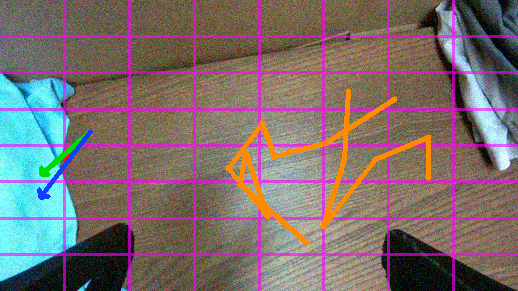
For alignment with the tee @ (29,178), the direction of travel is left.
